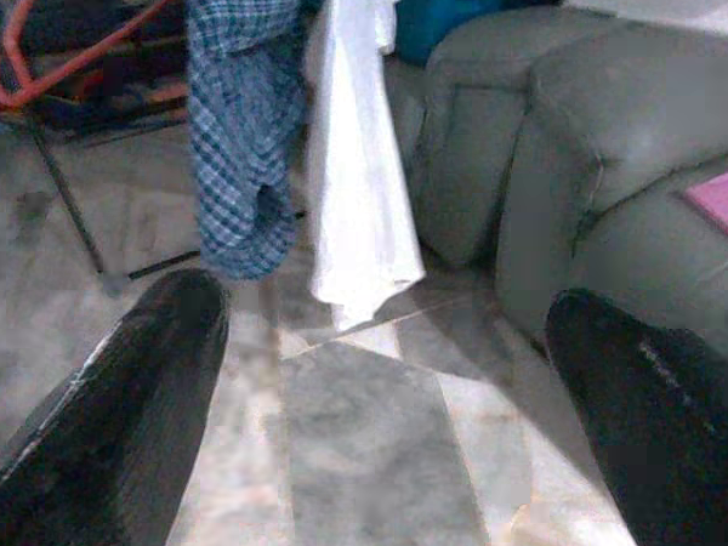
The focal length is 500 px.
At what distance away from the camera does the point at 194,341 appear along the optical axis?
0.260 ft

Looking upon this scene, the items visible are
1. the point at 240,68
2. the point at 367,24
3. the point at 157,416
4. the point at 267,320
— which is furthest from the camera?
the point at 267,320

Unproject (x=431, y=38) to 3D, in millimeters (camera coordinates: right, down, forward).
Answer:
(122, -427, 893)

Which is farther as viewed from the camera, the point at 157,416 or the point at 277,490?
the point at 277,490

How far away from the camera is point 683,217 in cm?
67.5

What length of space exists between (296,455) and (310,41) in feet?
2.14

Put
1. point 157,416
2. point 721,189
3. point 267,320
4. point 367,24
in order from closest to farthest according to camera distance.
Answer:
point 157,416
point 367,24
point 721,189
point 267,320

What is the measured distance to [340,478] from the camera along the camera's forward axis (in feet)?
2.72

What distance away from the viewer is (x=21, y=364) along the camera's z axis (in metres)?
0.96

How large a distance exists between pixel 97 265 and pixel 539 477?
966 mm

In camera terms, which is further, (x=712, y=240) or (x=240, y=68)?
(x=712, y=240)

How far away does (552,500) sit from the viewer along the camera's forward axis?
825 mm

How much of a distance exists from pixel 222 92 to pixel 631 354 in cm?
51.6

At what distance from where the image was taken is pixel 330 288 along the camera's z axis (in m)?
0.74

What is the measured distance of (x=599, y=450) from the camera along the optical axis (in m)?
0.08

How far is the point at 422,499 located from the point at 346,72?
66.4 cm

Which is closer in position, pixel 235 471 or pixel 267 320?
pixel 235 471

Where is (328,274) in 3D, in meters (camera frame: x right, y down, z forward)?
(-0.053, 0.003, 0.725)

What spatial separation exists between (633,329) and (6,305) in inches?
50.58

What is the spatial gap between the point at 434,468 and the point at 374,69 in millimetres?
650

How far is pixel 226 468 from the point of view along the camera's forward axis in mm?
833

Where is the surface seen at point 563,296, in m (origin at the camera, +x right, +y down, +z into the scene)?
(0.039, 0.005, 0.096)

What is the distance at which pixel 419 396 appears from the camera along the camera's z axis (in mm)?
945
